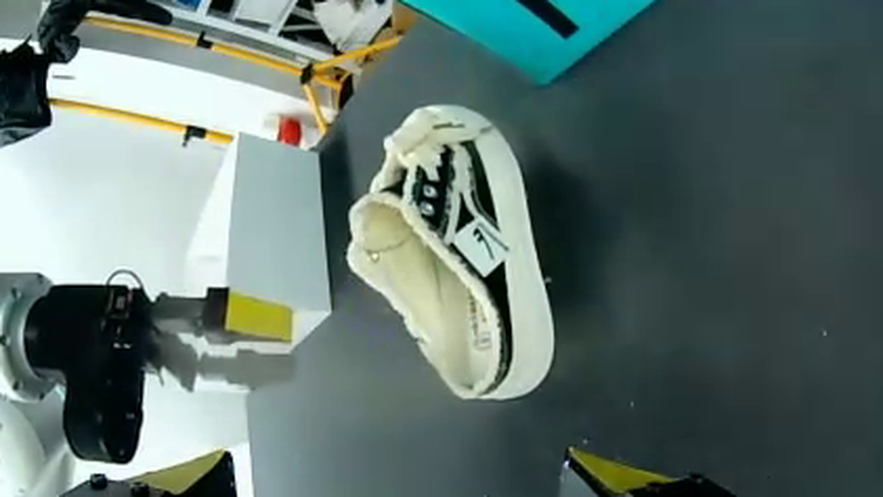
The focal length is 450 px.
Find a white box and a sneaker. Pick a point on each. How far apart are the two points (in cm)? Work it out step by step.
White box: pixel (277, 246), depth ≈ 56.4 cm
Sneaker: pixel (456, 256), depth ≈ 27.4 cm
Offset across the image ≈ 20.0 cm
Depth offset = 56.4 - 27.4 = 29.0 cm
Straight-line distance = √(offset across the image² + depth offset²) = √(20.0² + 29.0²) = 35.2 cm
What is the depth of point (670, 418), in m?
0.209
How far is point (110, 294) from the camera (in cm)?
23.1
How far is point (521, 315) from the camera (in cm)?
27.8
